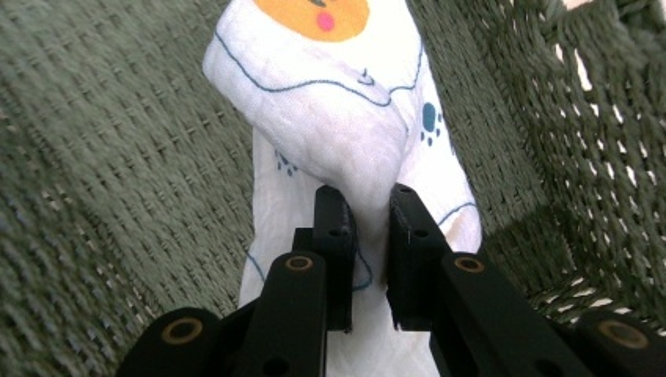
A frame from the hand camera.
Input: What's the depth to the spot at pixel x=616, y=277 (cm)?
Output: Depth: 17.5 cm.
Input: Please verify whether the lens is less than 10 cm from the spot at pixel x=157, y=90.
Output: No.
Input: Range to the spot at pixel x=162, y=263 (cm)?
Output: Looks like 21.8 cm.
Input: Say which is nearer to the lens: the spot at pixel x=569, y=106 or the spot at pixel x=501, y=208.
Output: It looks like the spot at pixel x=569, y=106 is nearer.
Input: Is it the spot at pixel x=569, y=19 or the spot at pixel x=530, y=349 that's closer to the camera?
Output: Pretty sure it's the spot at pixel x=530, y=349.
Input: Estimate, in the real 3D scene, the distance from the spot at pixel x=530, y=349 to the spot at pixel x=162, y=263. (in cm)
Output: Around 22.0 cm, point to point.
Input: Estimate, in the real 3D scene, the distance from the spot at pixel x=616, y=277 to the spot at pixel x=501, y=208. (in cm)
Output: They're about 6.4 cm apart.
